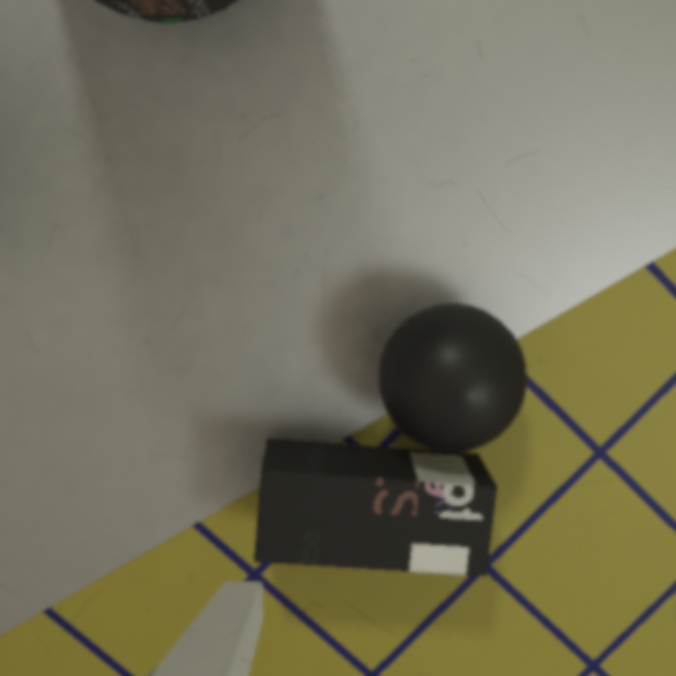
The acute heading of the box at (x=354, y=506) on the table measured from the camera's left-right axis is 5°.
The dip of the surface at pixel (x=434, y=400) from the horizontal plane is 22°.
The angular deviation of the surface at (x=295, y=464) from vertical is 1°.
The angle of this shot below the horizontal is 80°.
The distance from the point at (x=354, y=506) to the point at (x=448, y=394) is 4.1 cm.
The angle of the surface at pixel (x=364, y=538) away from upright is 90°.
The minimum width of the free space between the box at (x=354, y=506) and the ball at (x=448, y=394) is 0.7 cm.
